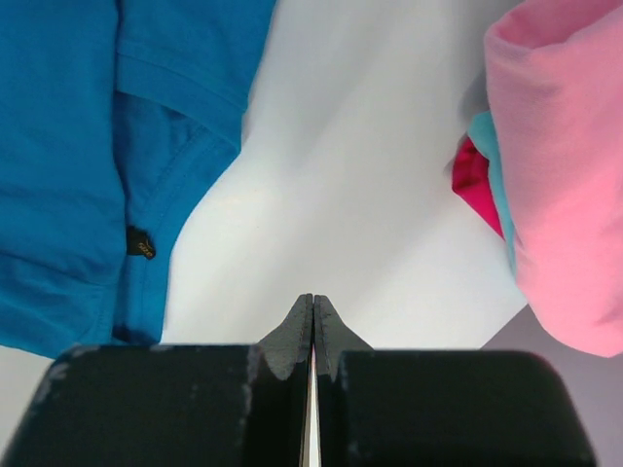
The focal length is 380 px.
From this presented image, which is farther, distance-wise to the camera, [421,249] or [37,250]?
[421,249]

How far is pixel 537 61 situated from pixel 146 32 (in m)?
0.151

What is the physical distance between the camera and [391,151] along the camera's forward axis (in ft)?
0.685

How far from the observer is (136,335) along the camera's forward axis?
244mm

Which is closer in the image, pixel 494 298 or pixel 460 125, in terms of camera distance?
pixel 460 125

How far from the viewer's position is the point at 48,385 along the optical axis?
0.039m

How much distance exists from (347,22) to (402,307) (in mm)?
193

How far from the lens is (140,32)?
0.504ft

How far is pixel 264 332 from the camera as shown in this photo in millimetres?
268

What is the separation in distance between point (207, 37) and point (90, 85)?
0.054 m

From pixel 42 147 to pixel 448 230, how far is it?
0.745 feet

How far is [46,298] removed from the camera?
8.26 inches

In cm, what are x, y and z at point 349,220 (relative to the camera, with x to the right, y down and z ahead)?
(2.0, -1.0, 22.9)

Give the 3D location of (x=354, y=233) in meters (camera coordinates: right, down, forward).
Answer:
(0.024, -0.002, 0.235)

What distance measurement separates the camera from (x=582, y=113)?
14.3 cm

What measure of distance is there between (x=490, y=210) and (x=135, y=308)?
22.3 cm

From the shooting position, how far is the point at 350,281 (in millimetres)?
256

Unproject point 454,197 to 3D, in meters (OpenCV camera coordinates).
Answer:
(0.085, -0.025, 0.235)

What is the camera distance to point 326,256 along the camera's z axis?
0.241 m

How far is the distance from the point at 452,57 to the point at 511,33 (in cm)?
3.1

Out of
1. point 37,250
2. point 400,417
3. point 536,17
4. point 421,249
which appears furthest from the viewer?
point 421,249

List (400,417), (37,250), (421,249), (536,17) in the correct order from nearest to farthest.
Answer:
(400,417)
(536,17)
(37,250)
(421,249)

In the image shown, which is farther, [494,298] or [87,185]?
[494,298]
